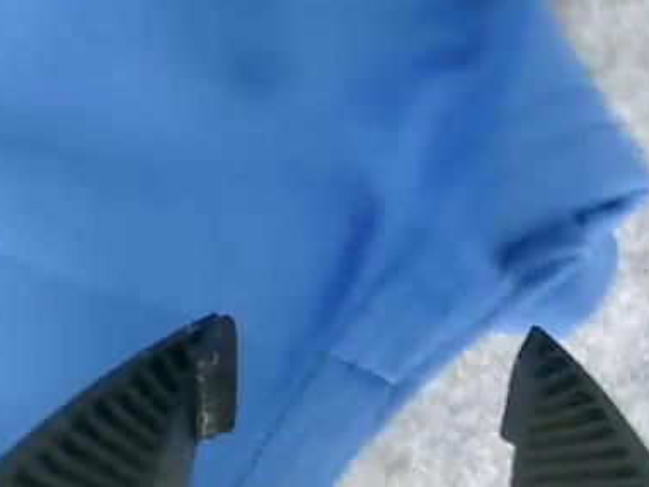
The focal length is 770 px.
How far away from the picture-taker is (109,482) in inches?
3.66

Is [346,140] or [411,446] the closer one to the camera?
[346,140]

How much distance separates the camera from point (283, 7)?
164 millimetres

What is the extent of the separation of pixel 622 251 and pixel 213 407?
4.92 inches

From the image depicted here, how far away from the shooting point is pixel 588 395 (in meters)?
0.109

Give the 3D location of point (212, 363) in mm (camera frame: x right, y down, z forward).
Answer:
(-18, 19, 120)

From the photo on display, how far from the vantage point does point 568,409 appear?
0.350 feet

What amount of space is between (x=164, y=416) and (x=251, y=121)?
0.087m

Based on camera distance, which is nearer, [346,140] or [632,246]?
[346,140]

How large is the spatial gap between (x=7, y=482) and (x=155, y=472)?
18 millimetres

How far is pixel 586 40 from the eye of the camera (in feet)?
0.578

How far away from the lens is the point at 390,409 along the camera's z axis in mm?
216

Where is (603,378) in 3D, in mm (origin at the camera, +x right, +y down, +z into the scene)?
(77, 37, 219)

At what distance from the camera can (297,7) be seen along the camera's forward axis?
0.164 meters

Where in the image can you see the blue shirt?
(74, 96)

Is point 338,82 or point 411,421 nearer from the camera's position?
point 338,82

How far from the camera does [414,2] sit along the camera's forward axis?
164 millimetres

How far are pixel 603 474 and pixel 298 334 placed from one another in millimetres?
112
